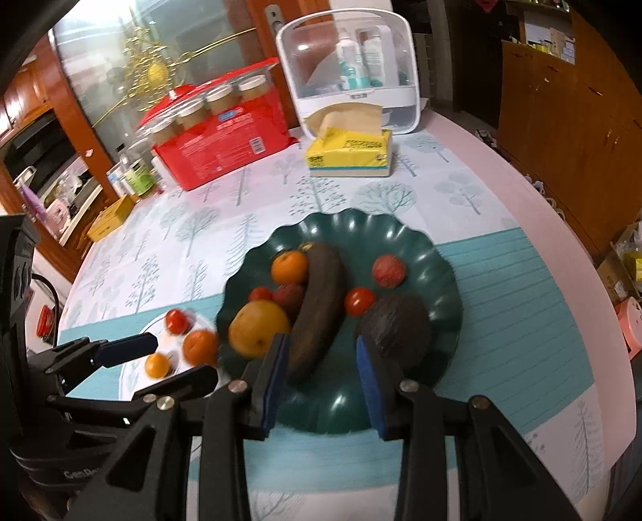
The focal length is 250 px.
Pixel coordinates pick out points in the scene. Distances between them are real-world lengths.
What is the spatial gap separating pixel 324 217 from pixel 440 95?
3088 mm

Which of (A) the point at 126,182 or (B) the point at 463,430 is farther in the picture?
(A) the point at 126,182

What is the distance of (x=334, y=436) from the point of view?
0.571ft

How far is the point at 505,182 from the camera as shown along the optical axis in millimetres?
299

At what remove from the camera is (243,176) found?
18.17 inches

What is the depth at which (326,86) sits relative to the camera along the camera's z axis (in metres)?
0.420

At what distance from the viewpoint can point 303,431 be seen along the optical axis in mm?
159

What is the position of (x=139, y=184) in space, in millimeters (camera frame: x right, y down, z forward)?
(-524, -264, 526)

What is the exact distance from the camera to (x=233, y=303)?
0.252 m

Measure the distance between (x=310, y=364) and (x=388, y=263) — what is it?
11.4cm

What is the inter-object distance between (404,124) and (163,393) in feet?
1.830

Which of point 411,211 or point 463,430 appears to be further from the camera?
point 411,211

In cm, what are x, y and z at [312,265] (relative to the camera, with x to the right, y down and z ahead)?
(-0.9, -1.0, 24.0)

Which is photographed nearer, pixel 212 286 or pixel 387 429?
pixel 387 429

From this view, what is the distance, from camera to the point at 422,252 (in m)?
0.234

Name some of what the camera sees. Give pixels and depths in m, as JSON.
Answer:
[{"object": "dark banana", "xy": [321, 305], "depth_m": 0.204}, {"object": "dark avocado", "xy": [397, 325], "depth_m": 0.162}, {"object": "dark green scalloped plate", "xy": [441, 257], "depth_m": 0.220}, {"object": "white floral plate", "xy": [133, 373], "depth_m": 0.246}]

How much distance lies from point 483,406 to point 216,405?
0.089m

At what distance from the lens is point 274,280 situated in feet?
0.833
